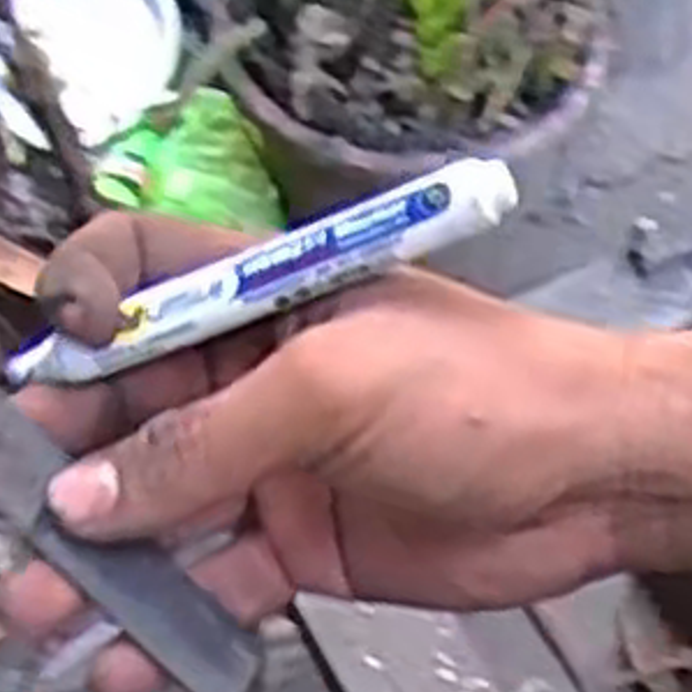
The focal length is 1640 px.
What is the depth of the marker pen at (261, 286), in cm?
37.0
